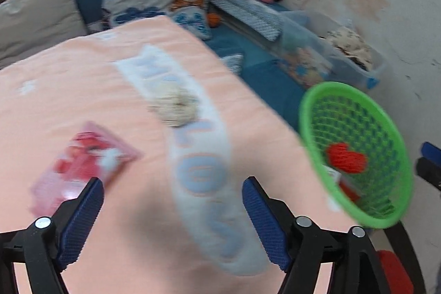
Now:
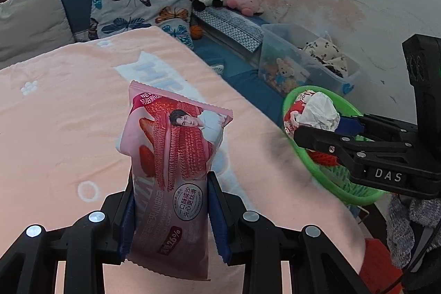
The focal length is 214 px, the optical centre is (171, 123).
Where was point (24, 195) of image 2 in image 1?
[13, 202]
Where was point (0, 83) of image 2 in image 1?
[2, 82]
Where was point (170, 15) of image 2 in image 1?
[185, 3]
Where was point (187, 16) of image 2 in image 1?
[203, 4]
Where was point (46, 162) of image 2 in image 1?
[34, 169]
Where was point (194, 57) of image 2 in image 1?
[202, 48]
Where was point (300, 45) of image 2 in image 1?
[321, 34]
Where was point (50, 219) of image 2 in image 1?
hidden
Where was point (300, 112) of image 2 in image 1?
moved
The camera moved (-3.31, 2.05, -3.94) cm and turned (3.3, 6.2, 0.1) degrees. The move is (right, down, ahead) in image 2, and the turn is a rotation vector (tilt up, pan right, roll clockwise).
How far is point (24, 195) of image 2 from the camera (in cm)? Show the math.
Same point in image 1: (13, 202)
Lens distortion: too large to triangulate
Depth by eye ≈ 20.9 cm
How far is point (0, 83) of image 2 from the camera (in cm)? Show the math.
Same point in image 1: (2, 82)
Lens distortion: too large to triangulate
Depth by eye ≈ 36.8 cm
